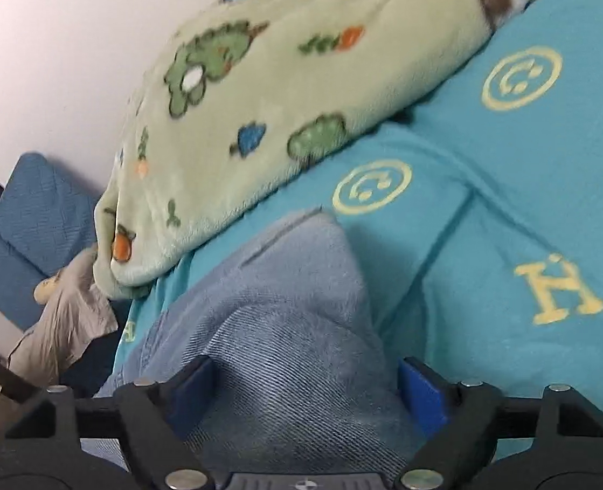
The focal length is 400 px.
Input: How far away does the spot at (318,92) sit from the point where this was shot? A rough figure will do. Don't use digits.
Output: Forty-two centimetres
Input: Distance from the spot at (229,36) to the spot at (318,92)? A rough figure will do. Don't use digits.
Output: Twenty-three centimetres
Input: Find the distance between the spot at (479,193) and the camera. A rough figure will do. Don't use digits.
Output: Twenty-five centimetres
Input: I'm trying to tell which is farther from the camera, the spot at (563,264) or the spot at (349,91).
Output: The spot at (349,91)
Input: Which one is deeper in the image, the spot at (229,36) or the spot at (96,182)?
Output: The spot at (96,182)
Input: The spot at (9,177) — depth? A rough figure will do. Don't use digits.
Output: One hundred eleven centimetres
